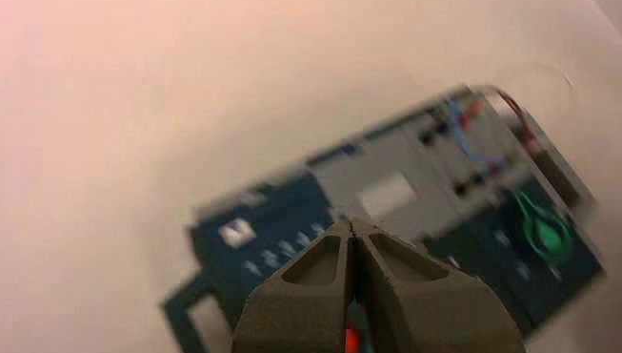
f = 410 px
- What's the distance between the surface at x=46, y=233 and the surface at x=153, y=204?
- I get 9.2 centimetres.
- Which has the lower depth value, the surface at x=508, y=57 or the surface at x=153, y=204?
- The surface at x=153, y=204 is nearer.
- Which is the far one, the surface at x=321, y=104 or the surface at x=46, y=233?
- The surface at x=321, y=104 sits farther back.
